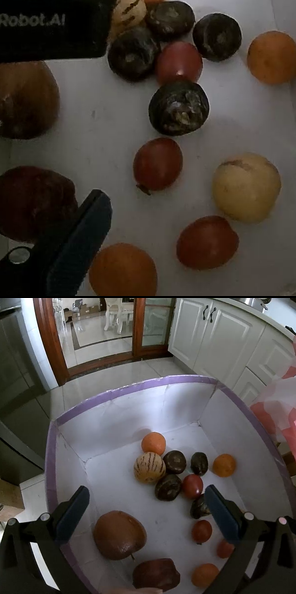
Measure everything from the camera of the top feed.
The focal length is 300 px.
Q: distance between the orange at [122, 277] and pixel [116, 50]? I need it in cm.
14.3 cm.
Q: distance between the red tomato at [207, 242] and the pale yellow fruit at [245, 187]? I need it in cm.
3.7 cm.
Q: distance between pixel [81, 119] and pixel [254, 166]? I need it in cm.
12.2 cm.
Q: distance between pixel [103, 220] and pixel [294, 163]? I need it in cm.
13.5 cm.
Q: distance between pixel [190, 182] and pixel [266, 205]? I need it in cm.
5.1 cm.
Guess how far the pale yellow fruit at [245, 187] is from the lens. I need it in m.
0.157 m.
